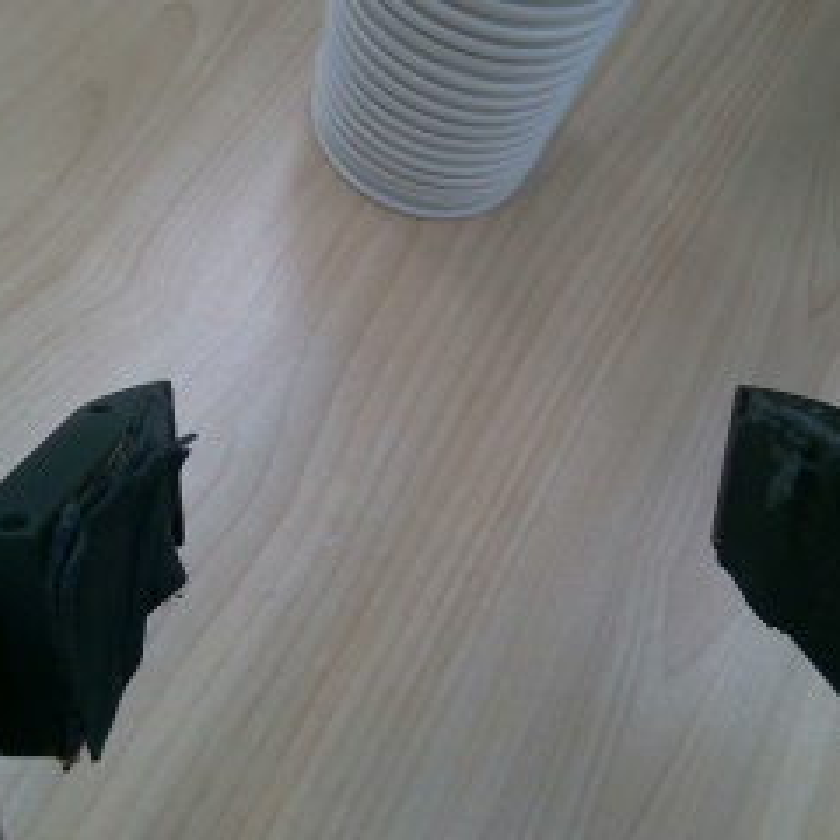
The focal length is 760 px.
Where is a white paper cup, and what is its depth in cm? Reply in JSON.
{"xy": [449, 78], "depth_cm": 17.7}
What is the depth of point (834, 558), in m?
0.072
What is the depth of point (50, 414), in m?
0.190
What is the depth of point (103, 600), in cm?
7.4
